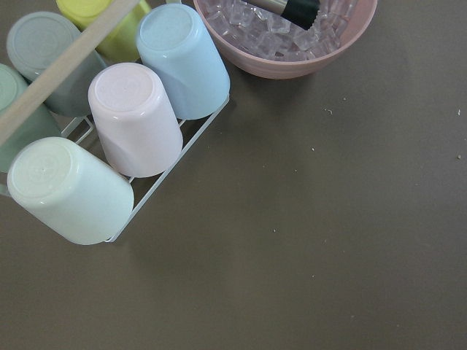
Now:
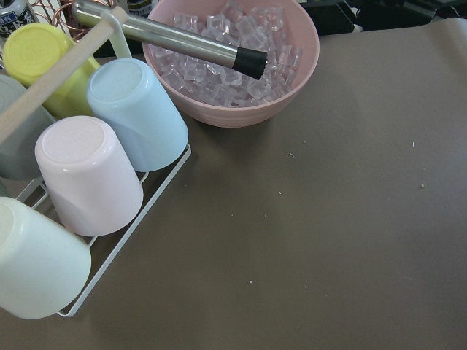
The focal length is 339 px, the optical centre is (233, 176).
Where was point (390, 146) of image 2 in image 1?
[434, 112]
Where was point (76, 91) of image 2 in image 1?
[124, 33]
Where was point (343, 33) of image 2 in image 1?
out of view
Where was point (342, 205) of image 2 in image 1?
[373, 167]
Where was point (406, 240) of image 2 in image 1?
[431, 209]
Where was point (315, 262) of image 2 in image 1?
[338, 219]
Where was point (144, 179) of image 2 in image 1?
[182, 123]
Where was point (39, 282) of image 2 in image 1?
[90, 215]
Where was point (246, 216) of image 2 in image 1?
[277, 169]
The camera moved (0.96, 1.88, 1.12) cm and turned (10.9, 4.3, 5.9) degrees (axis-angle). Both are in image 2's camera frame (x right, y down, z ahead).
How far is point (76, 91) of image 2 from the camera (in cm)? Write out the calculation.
In image 1: (124, 33)
Lens distortion: small
Without the rotation = (124, 33) rotated by (-10.9, -4.3, -5.9) degrees = (92, 114)
Shift in y = 114 - 91 = 23 px
Pixels from centre = 114 - 176 = -62 px
Depth = (focal length * move down - pixels from centre * move ahead) / shift = (339 * 1.88 - (-62) * 1.12) / 23 = (637.32 - (-69.44)) / 23 = 706.76 / 23 = 30.7 cm
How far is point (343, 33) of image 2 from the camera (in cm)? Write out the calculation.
In image 1: out of view, so can't triangulate
Estimated depth ≈ 52.5 cm
